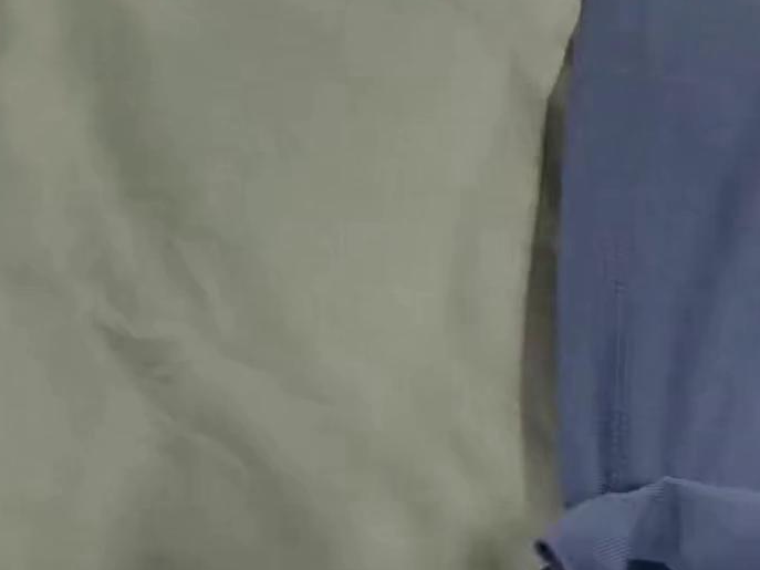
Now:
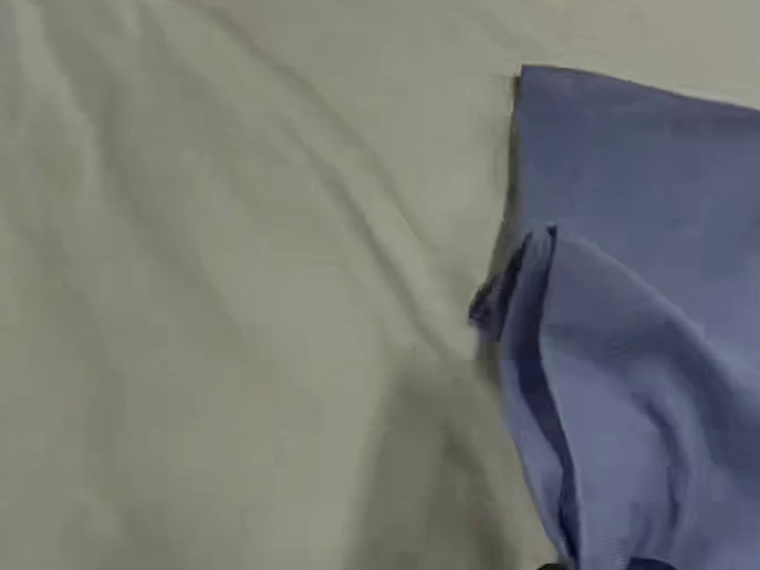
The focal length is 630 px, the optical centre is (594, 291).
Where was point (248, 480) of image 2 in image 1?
[288, 130]
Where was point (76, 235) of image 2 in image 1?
out of view
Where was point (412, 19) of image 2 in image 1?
out of view
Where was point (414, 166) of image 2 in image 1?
out of view
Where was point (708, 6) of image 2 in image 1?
out of view
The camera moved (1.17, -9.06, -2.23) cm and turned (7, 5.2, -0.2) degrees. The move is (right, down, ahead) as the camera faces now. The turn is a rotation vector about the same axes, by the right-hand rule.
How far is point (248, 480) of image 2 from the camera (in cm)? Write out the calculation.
In image 1: (288, 130)
Lens distortion: too large to triangulate
Estimated depth ≈ 18.5 cm
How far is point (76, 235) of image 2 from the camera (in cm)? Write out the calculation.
In image 1: out of view, so can't triangulate
Estimated depth ≈ 21.8 cm
